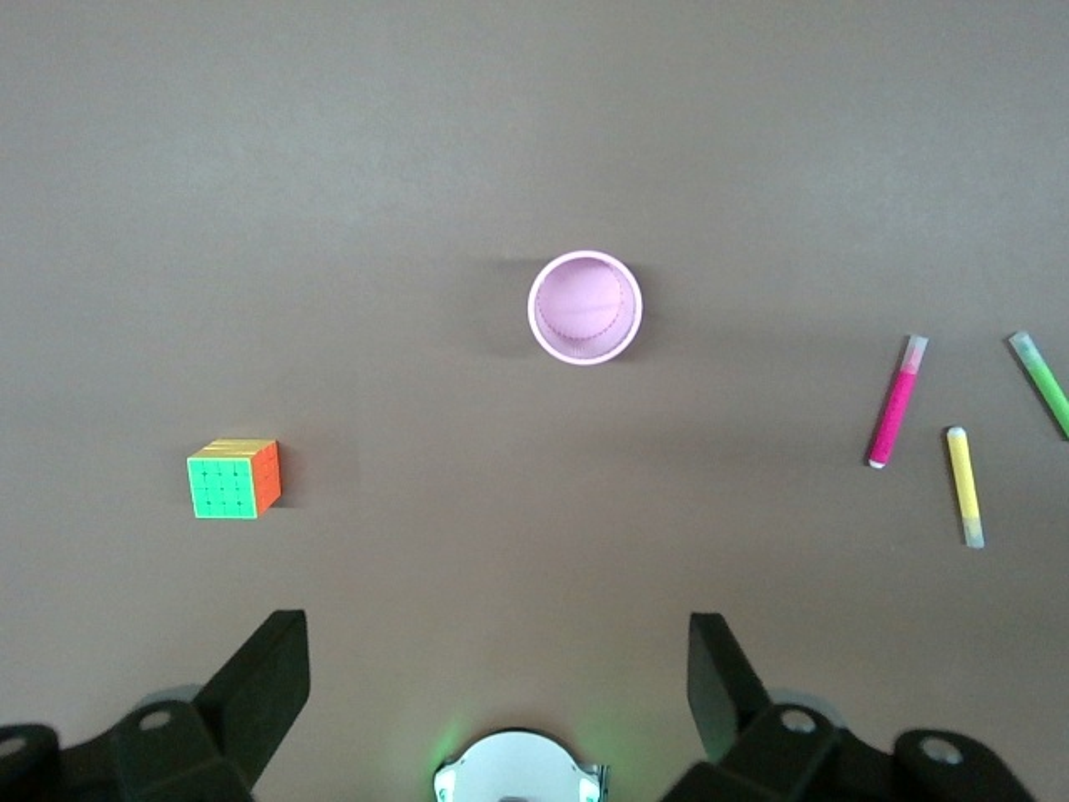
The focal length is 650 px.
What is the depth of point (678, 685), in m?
0.714
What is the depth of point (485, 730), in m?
0.733
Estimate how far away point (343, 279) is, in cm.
60.7
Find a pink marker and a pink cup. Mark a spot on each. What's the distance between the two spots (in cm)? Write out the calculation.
Pink marker: at (914, 350), depth ≈ 61.3 cm
Pink cup: at (585, 304), depth ≈ 60.1 cm
Gap across the image ≈ 31.8 cm
Depth gap = 61.3 - 60.1 = 1.2 cm
Distance = √(gap across the image² + depth gap²) = √(31.8² + 1.2²) = 31.8 cm
